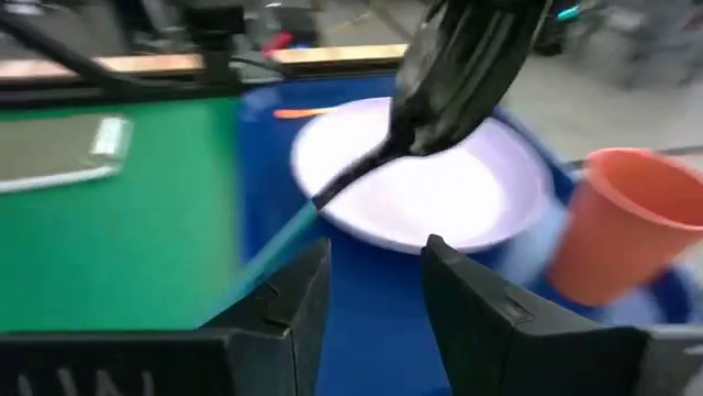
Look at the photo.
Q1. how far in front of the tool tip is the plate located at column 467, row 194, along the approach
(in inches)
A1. Looks like 10.1 in.

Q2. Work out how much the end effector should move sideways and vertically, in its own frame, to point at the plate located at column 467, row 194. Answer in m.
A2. Move 0.113 m right and 0.076 m down.

